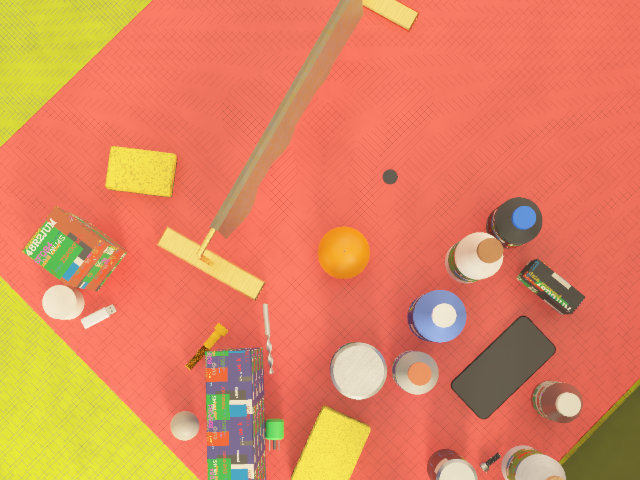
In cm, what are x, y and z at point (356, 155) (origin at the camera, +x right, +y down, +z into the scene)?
(5.2, -12.0, 160.7)

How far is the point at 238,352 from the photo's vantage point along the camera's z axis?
130.1 centimetres

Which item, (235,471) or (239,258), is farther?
(239,258)

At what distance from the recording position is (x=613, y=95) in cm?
161.4

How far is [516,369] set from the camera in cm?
157.4

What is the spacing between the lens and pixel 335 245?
5.024 feet

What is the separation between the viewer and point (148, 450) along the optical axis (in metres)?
2.37

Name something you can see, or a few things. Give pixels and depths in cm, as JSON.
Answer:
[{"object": "ball", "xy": [184, 425], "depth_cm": 153.7}, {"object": "bolt", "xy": [207, 345], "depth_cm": 157.0}]

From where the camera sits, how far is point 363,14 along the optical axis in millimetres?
1567

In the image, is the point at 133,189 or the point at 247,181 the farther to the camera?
the point at 133,189

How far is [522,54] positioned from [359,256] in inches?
15.05

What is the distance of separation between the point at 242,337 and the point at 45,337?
933 mm

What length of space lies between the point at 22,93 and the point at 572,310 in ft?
4.59

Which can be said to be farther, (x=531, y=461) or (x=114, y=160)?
(x=114, y=160)

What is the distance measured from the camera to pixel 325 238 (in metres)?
1.55

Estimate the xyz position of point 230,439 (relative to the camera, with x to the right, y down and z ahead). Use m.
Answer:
(-0.102, 0.228, 1.293)

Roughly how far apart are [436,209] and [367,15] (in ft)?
0.97

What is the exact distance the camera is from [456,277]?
5.103 feet
